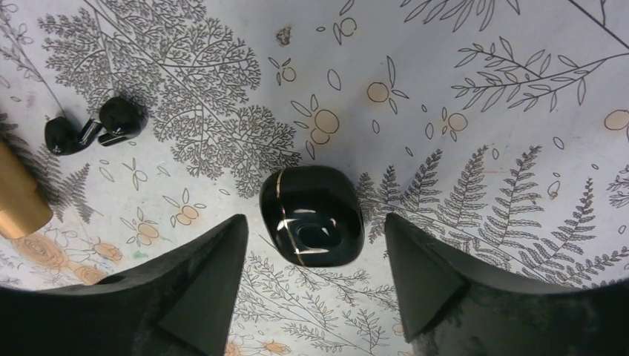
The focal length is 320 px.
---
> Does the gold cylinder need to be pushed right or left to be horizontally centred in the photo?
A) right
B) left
A
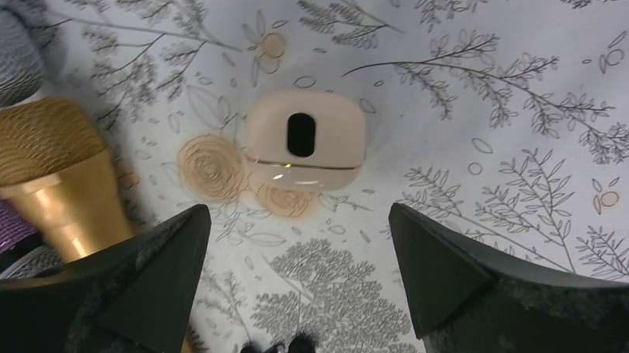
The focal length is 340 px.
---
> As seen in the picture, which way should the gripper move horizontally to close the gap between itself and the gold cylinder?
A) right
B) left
B
